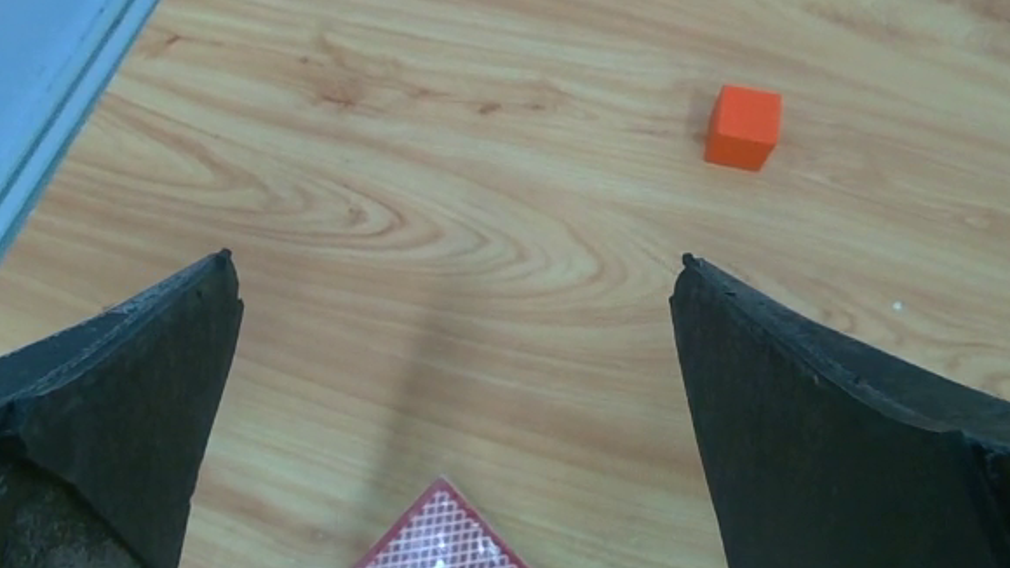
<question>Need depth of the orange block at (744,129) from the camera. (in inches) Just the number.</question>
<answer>12.0</answer>
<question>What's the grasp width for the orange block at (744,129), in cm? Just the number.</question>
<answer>2.8</answer>
